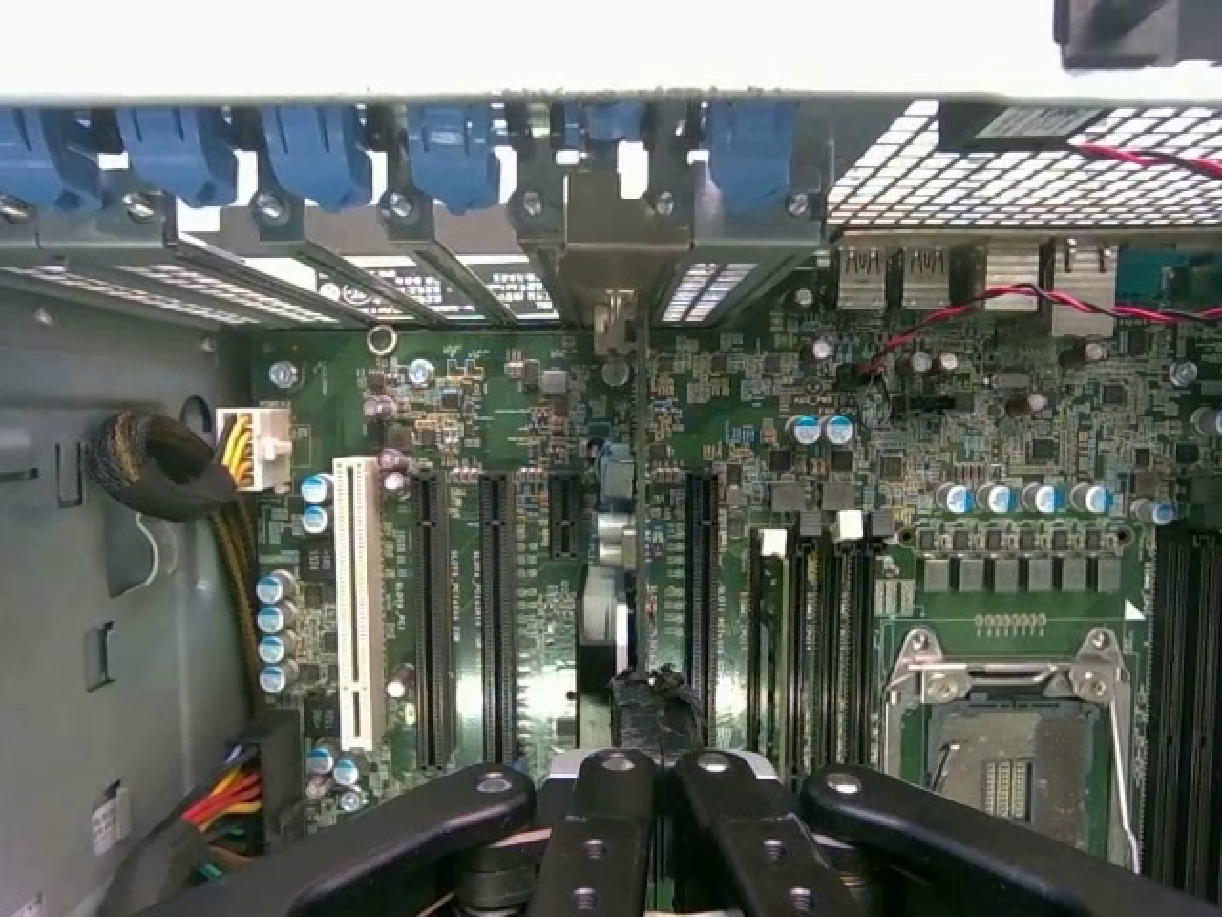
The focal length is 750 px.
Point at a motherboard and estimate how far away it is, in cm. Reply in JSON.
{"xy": [888, 564], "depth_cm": 22.7}
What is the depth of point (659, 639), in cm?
22.9
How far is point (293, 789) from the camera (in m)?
0.220
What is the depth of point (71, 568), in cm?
16.3
